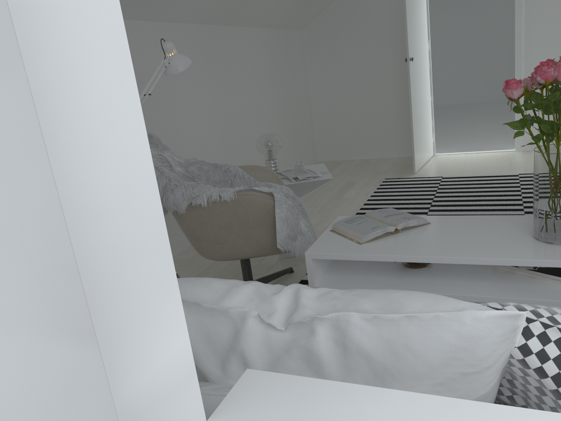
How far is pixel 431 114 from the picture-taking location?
5553 millimetres

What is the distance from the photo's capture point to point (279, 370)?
676mm

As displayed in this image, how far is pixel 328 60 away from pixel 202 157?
8.93ft

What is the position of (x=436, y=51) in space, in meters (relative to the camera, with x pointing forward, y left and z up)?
(10.53, -3.38, 3.44)

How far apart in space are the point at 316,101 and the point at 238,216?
412 cm

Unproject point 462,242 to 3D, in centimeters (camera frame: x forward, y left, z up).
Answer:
(173, -65, -11)

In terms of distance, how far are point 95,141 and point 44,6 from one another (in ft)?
0.24

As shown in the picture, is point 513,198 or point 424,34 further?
point 424,34

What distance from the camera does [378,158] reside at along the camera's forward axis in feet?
19.7

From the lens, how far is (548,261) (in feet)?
4.94

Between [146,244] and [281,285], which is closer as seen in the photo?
[146,244]

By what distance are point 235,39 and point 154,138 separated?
87.8 inches

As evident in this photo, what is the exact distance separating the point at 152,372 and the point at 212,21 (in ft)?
13.2

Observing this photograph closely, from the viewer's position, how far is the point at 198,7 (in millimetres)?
3590

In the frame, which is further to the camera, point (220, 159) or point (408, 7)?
point (408, 7)

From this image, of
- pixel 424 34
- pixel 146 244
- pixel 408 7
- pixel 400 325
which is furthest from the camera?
pixel 424 34

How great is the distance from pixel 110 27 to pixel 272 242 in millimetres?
2090

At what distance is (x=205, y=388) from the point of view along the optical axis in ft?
2.26

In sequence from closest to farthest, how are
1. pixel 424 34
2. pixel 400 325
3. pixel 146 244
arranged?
pixel 146 244, pixel 400 325, pixel 424 34

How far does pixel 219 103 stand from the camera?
413 centimetres

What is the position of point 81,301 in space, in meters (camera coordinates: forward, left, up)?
(0.19, 0.08, -0.04)

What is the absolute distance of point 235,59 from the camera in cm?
437

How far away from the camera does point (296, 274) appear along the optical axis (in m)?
2.93
